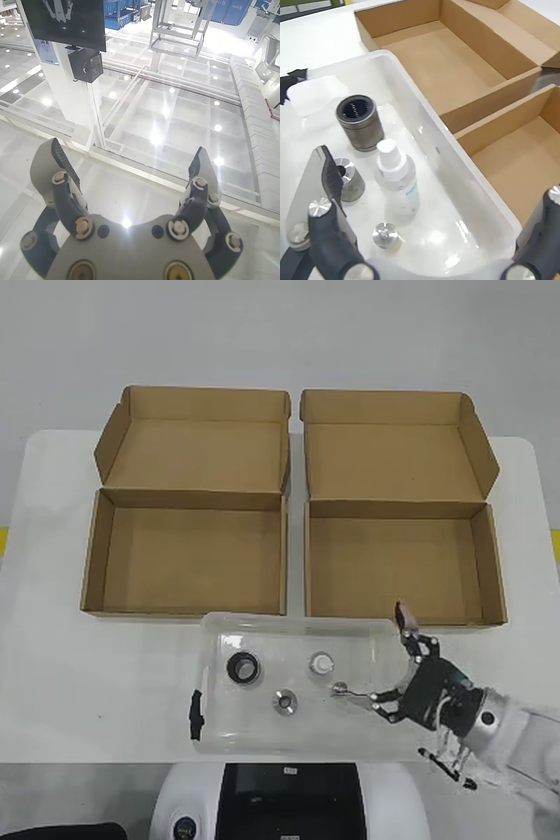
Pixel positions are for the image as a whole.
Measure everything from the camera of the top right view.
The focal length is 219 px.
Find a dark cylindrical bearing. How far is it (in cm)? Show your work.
Location: (359, 120)
Edges: (348, 96), (374, 148)
Size in the image = √((374 − 348)² + (148 − 96)²) = 58 px
Real size ≈ 7.9 cm
Distance = focal length × real size ÷ size in the image = 219 × 7.9 ÷ 58 = 29.8 cm
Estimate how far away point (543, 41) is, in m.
0.536
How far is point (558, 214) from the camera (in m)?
0.077
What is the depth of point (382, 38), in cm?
48.3
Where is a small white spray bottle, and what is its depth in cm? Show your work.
Location: (398, 182)
Edges: (376, 180), (415, 175)
Size in the image = √((415 − 376)² + (180 − 175)²) = 39 px
Real size ≈ 3.7 cm
Distance = focal length × real size ÷ size in the image = 219 × 3.7 ÷ 39 = 20.8 cm
